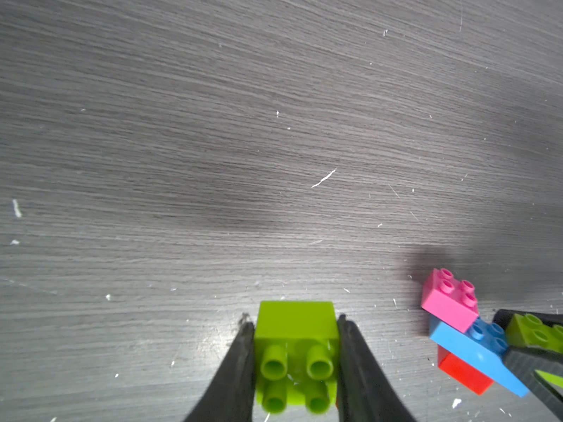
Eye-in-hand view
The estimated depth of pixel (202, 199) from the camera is 0.161 m.
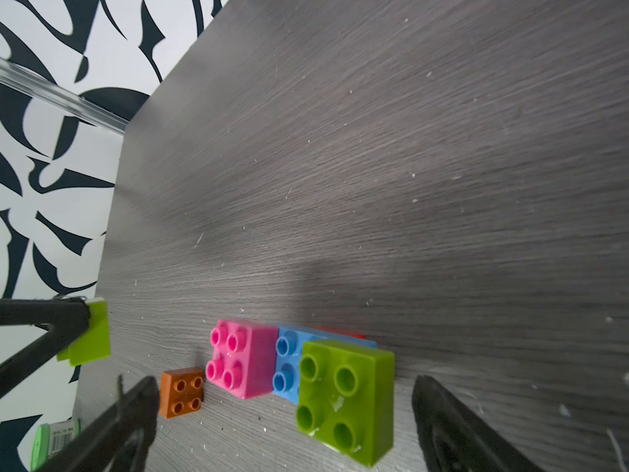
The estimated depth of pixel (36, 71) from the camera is 0.527 m.
